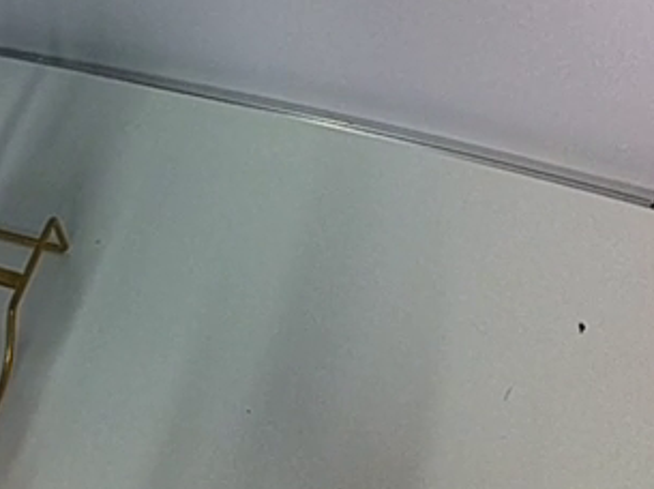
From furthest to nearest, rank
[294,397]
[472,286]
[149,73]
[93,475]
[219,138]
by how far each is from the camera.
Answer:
[149,73] > [219,138] > [472,286] > [294,397] > [93,475]

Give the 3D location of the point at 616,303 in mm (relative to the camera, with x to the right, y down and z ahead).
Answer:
(221, 45, 535)

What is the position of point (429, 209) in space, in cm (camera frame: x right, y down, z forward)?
(7.9, -2.6, 55.9)

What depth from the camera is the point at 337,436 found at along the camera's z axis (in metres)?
0.45

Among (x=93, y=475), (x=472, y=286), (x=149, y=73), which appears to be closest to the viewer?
(x=93, y=475)

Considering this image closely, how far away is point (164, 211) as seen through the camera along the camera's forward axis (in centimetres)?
52.2

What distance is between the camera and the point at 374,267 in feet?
1.71

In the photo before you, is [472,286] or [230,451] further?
[472,286]

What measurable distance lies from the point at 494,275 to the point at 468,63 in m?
0.17

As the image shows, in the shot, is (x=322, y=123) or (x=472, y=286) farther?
(x=322, y=123)

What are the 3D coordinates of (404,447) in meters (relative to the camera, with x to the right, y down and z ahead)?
(0.051, 0.125, 0.449)

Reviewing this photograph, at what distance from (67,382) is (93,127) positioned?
0.719 feet

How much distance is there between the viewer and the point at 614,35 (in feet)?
1.70

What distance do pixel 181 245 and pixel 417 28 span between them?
241mm

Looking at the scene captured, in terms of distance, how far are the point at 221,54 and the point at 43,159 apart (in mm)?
173

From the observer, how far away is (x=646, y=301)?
1.777 feet

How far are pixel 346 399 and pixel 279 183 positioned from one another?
176mm

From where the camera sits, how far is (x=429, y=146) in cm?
60.7

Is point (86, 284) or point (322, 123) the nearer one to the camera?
point (86, 284)

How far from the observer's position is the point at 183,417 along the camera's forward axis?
1.433 feet

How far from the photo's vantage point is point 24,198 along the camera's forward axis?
20.04 inches

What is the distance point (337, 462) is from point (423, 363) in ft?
0.30

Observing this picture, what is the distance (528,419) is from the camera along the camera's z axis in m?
0.47
